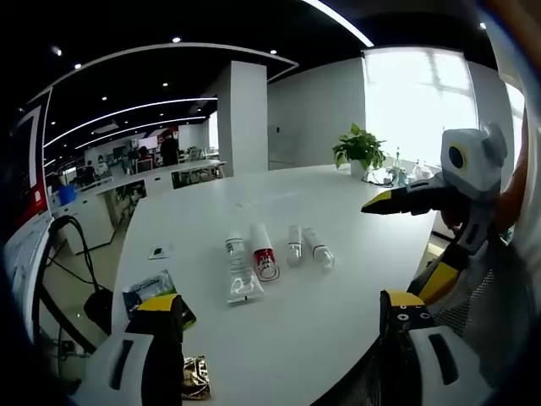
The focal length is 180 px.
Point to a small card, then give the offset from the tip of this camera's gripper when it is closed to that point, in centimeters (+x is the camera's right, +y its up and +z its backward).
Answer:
(159, 251), offset (-28.6, -4.2, -23.1)

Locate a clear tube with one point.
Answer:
(239, 272)

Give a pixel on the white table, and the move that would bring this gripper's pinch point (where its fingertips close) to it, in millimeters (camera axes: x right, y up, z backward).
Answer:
(321,203), offset (161, 86, -521)

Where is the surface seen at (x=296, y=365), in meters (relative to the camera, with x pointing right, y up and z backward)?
(0.020, -0.173, -0.147)

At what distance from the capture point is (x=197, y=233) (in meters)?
0.447

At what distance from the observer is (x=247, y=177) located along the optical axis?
3.740ft

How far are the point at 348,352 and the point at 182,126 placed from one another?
6.695 metres

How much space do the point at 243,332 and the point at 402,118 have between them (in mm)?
2710

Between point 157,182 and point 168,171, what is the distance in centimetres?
28.1

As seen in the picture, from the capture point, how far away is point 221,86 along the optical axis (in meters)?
2.406

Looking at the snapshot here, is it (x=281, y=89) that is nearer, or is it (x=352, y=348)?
(x=352, y=348)

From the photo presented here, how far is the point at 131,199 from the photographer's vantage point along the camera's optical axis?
2635 mm

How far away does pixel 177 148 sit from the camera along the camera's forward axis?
3.559 m

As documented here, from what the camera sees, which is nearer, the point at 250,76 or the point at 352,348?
the point at 352,348

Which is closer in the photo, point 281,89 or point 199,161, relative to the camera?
point 199,161

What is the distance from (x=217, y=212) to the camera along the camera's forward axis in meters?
0.580

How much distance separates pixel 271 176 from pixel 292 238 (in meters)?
0.801

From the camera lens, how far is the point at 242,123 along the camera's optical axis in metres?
2.532

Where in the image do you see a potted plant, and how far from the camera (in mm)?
(359,148), 1020 mm

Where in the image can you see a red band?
(264, 252)

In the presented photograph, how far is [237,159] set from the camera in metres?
2.708

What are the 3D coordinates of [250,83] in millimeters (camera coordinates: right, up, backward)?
(-455, 2113, -2326)
